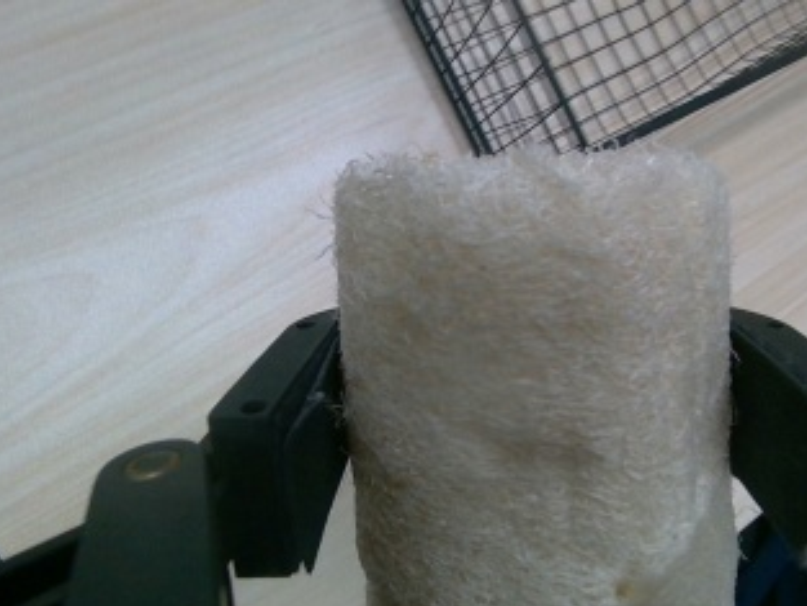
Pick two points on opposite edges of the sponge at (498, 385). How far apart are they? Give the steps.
True size ≈ 5.6 cm
Opposite edges: (347, 389), (726, 380)
Size in pixels = sqrt((726 - 347)^2 + (389 - 380)^2) = 379 px
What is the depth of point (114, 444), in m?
0.200
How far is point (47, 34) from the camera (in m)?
0.194
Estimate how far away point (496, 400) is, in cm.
7.2
